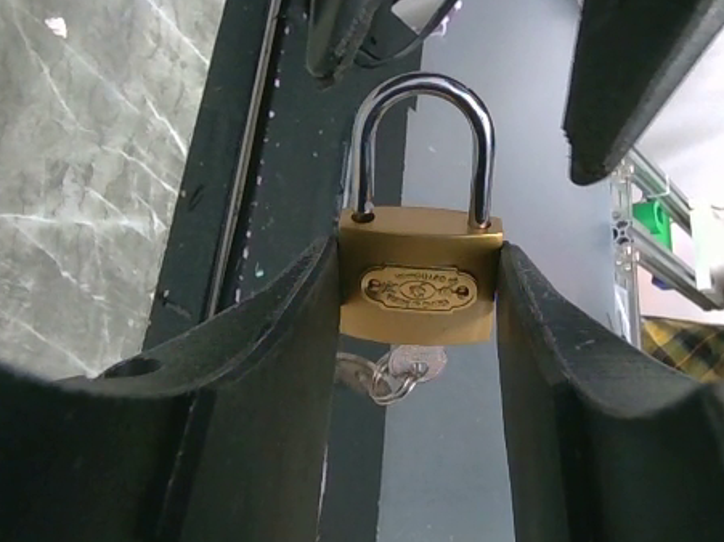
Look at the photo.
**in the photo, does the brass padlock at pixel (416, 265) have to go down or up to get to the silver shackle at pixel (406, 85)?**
up

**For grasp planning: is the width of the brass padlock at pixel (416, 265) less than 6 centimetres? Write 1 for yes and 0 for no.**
1

